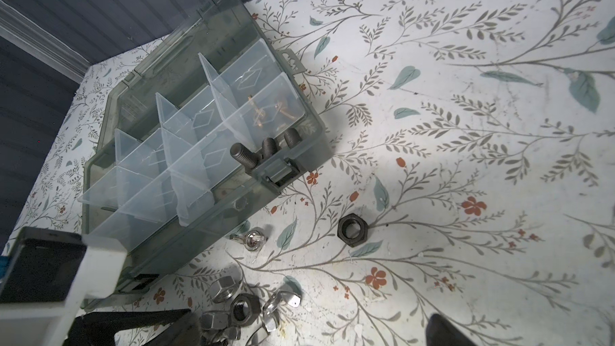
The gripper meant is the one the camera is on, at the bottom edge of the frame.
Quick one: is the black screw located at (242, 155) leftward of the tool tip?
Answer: yes
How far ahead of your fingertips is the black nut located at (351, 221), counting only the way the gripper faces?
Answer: approx. 10.6 cm
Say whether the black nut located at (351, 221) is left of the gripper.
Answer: no
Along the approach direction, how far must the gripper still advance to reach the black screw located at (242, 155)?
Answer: approx. 16.1 cm
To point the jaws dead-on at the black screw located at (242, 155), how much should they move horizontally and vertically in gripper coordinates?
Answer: 7.5 cm to the left; 2.0 cm up
